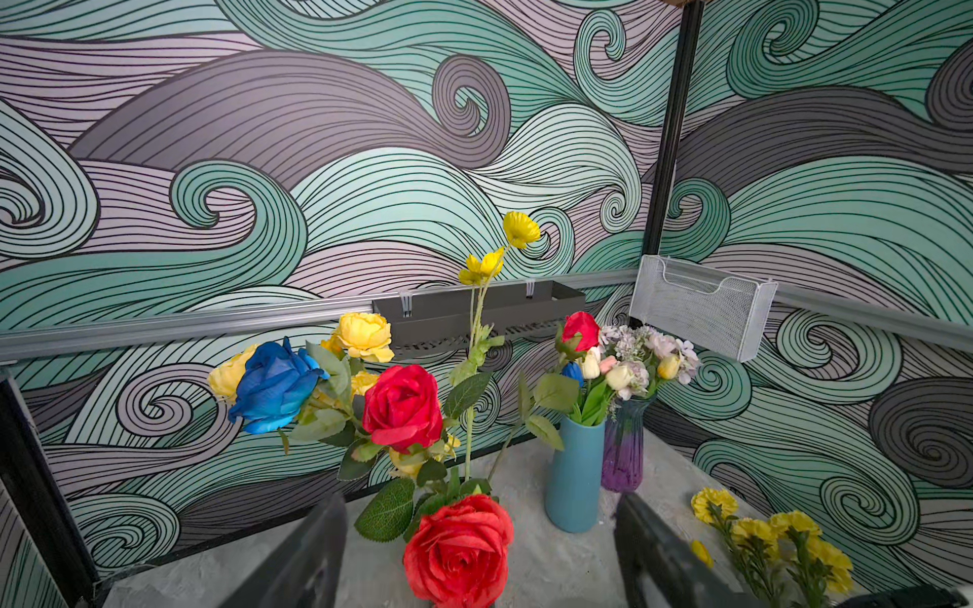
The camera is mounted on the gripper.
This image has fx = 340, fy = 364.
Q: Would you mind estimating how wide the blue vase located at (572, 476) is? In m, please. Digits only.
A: 0.092
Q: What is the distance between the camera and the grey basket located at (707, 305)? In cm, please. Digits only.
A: 72.2
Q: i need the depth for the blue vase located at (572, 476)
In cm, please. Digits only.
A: 60.9
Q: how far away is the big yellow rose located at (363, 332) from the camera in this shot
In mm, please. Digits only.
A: 341
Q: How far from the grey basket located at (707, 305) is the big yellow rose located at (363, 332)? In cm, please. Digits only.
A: 71.0
